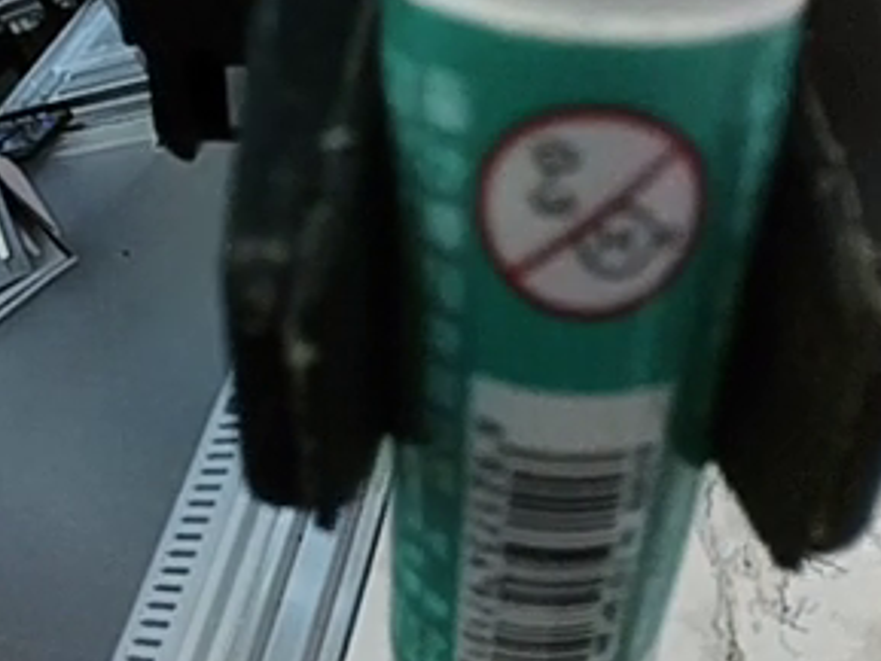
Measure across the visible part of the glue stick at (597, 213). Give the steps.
True span ≈ 1.6 cm
Edges: (400, 204), (754, 221)
Span in the image = √((754 − 400)² + (221 − 204)²) = 354 px
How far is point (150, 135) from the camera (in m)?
0.922
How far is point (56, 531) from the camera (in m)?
0.587
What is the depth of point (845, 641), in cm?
36.7
